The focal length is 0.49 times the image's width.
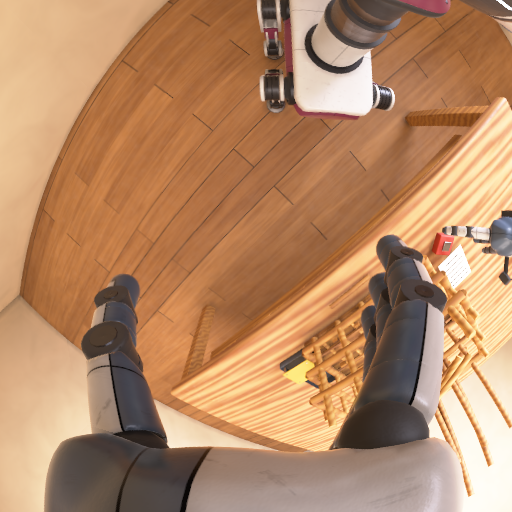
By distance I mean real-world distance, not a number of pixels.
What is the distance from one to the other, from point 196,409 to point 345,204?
247.3 cm

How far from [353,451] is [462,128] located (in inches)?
74.91

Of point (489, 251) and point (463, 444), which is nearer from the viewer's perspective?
point (489, 251)

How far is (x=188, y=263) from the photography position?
1533 mm

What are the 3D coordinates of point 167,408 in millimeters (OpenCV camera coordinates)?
(-980, 1688, 2288)

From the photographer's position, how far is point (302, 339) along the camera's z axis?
84.2cm

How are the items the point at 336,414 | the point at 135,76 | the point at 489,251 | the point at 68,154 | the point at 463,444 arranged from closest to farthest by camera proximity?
the point at 489,251
the point at 336,414
the point at 135,76
the point at 68,154
the point at 463,444

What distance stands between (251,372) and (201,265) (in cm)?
80.2

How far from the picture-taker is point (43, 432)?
3.728 ft

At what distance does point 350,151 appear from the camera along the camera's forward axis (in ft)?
4.001

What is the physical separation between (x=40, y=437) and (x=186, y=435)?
5.100ft

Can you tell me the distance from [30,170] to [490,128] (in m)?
2.230

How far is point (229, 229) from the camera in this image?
143.2 cm

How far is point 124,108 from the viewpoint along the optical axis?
1.117m

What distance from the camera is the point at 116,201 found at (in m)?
1.359

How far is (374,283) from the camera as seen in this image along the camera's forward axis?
125 millimetres

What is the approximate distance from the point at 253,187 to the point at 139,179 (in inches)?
26.44

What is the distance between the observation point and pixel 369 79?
0.609 metres

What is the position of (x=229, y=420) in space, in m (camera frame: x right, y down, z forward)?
(-0.141, 0.873, 1.122)

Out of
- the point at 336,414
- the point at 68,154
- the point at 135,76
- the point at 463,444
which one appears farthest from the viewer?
the point at 463,444

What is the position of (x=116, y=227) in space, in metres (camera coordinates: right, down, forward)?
(-0.901, -0.184, 1.433)

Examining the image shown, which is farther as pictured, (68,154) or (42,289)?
(42,289)

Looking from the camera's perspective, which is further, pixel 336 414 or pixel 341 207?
pixel 341 207
